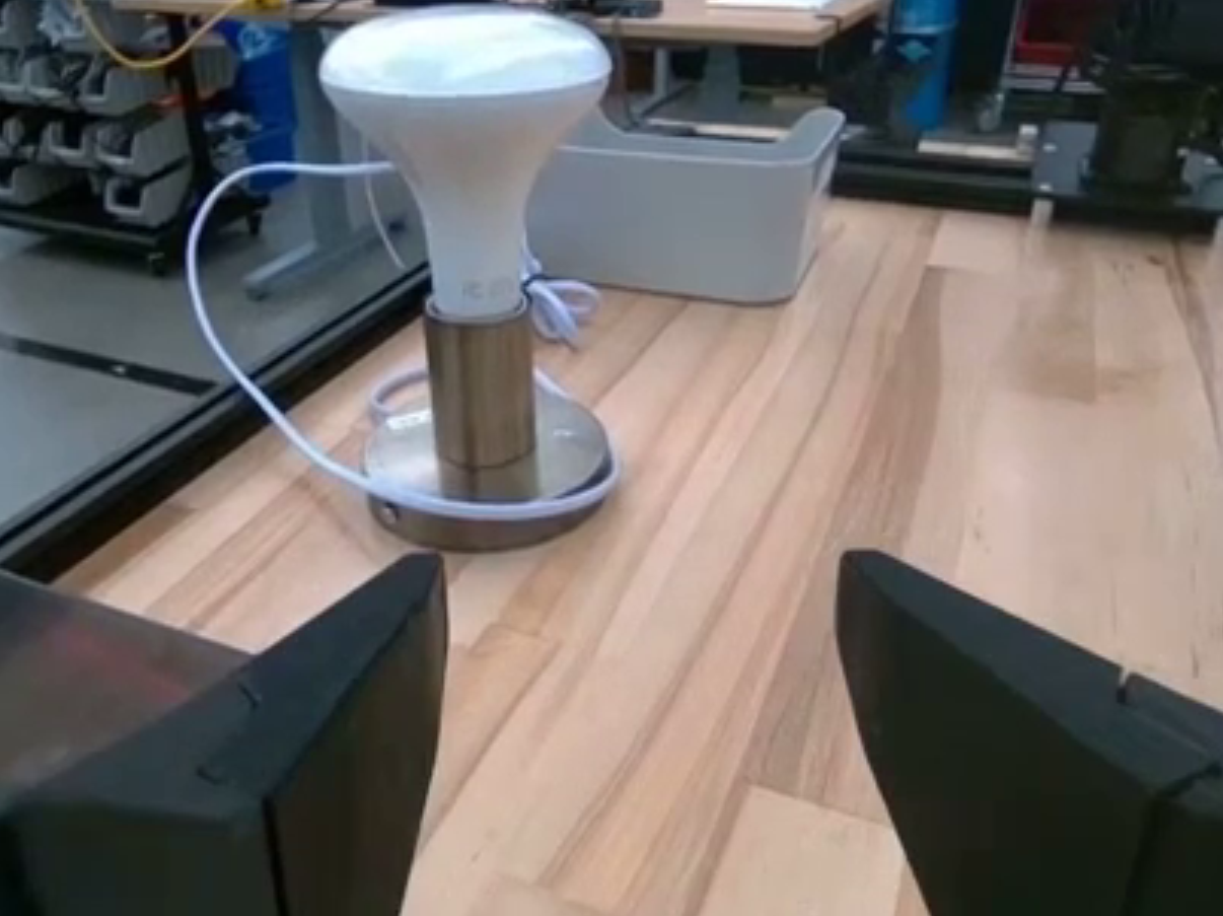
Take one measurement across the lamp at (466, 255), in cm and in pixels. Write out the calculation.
Real span ~ 18.6 cm
Edge pixels: (465, 7), (469, 549)
Span in the image = sqrt((469 - 465)**2 + (549 - 7)**2) = 542 px
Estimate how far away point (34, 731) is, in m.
0.252
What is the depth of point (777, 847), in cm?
25.2
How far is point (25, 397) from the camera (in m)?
2.375
